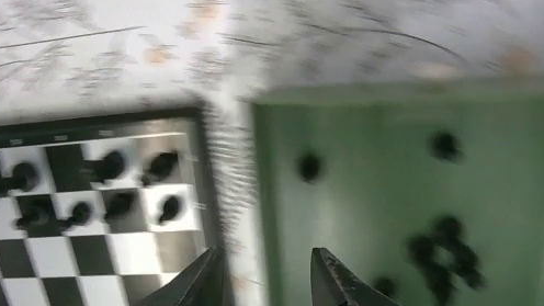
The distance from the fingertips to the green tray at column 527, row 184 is 192 millimetres.
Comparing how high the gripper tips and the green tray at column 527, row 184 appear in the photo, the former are lower.
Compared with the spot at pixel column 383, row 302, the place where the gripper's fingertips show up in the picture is higher.
